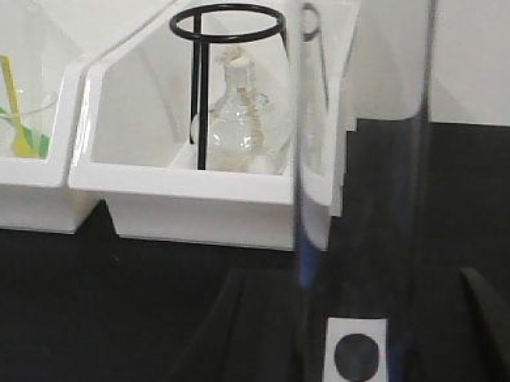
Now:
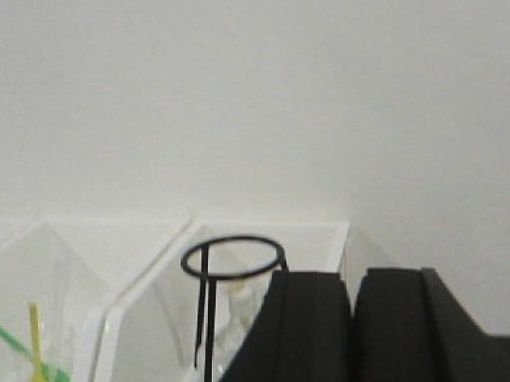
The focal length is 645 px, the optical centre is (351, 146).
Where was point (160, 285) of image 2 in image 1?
[147, 52]
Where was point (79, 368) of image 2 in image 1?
[60, 122]
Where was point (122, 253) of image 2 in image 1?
[107, 26]
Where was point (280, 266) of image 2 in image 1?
[280, 34]
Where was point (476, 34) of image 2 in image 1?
out of view
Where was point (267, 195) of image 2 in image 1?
out of view
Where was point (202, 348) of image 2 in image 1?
[196, 119]
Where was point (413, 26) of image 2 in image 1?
out of view
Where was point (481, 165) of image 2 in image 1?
out of view
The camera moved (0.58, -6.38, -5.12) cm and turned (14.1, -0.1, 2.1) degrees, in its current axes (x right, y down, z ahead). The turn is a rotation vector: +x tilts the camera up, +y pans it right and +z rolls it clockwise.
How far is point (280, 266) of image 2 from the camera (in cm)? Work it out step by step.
Same point in image 1: (280, 34)
Lens distortion: small
Without the rotation = (280, 34) rotated by (-14.1, 0.1, -2.1) degrees = (281, 197)
Disparity in y = 197 − 266 = -69 px
Pixels from centre = 197 − 146 = 51 px
Depth = (focal length × move down − pixels from centre × move ahead) ÷ disparity = (645 × (-6.38) − 51 × (-5.12)) ÷ (-69) = (-4115.1 − (-261.12)) ÷ (-69) = -3853.98 ÷ (-69) = 55.9 cm
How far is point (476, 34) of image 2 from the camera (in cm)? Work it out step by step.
Same point in image 1: out of view, so can't triangulate
Estimated depth ≈ 60.1 cm
